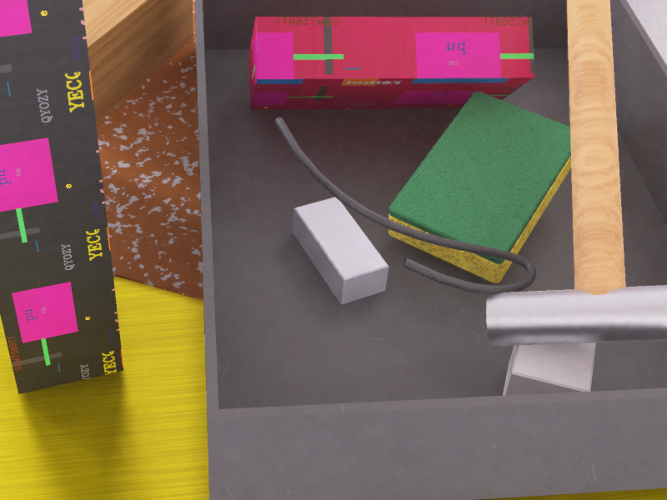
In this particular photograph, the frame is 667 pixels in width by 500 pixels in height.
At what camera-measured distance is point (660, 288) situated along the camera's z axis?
0.490 metres

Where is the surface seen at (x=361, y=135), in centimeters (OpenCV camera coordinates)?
(1.9, -7.9, 69.6)

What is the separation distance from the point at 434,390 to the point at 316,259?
109 mm

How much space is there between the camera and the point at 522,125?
63.0cm

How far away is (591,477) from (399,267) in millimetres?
173

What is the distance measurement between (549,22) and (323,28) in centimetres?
23.4

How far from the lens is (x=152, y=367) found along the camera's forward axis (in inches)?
21.39

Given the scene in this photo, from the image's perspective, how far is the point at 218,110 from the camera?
0.705 metres

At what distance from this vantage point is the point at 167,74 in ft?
2.419

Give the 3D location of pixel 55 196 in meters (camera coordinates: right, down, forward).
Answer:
(-0.121, -0.023, 0.444)

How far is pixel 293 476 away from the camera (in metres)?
0.463

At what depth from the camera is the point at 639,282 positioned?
0.609 meters

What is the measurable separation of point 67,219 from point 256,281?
156 mm

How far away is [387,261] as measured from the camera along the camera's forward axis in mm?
608

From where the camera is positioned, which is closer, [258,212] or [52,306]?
[52,306]

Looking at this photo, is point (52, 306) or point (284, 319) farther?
point (284, 319)

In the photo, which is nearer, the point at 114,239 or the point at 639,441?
the point at 639,441

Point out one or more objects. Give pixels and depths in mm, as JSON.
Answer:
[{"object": "sponge", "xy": [484, 182], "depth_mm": 603}]
